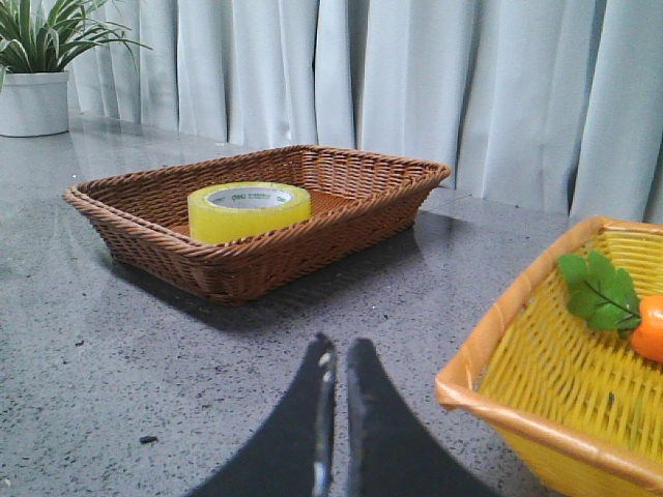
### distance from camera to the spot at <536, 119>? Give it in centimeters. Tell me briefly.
The camera is separated from the spot at <536, 119> by 60.6 centimetres.

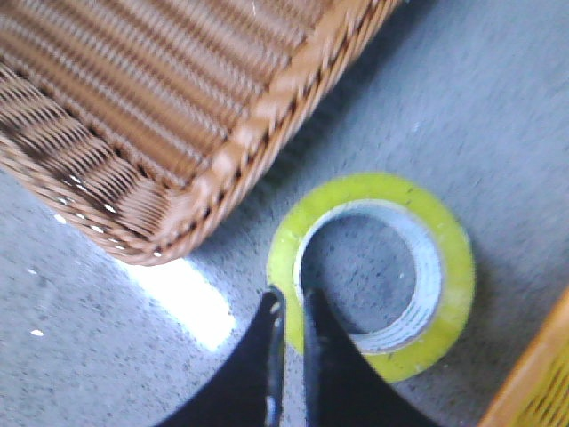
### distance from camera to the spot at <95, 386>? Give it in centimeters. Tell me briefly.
The camera is separated from the spot at <95, 386> by 27.5 centimetres.

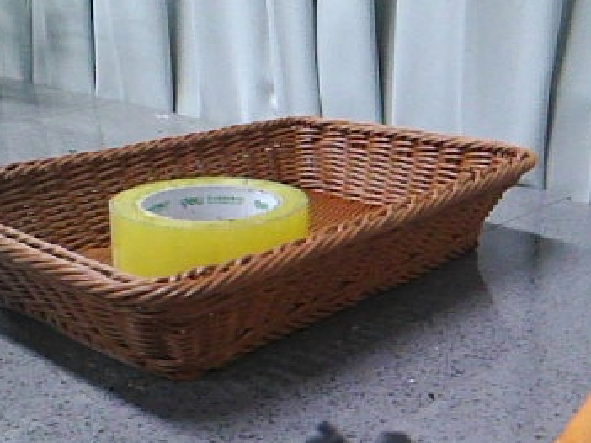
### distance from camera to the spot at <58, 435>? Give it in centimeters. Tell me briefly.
The camera is separated from the spot at <58, 435> by 35.6 centimetres.

